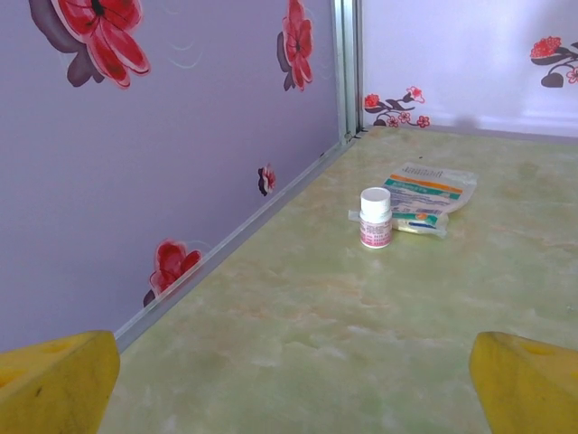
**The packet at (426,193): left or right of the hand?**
right

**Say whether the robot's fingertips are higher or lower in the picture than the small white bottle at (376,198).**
Lower.

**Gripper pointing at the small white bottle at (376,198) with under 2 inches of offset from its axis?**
No.

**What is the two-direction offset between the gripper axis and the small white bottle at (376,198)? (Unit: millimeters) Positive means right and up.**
70, -63

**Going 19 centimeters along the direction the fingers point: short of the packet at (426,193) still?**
Yes.

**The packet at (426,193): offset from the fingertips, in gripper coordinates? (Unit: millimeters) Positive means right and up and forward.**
142, -92, 279

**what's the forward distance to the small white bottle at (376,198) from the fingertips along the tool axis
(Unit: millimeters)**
207

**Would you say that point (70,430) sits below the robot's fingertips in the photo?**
Yes.

